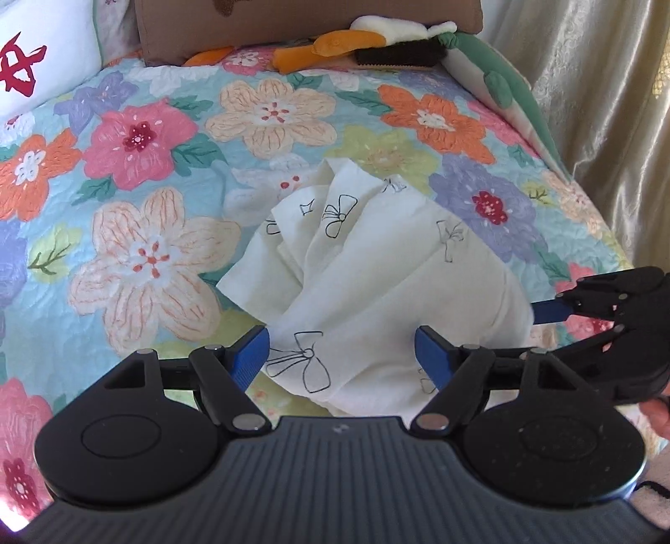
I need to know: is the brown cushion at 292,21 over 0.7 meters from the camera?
nope
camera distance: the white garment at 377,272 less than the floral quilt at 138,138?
yep
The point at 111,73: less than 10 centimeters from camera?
nope
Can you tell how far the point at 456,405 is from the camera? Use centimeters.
about 6.6 centimeters
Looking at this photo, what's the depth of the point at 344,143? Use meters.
about 0.337 meters
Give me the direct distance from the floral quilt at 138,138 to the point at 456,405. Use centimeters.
about 37.9 centimeters
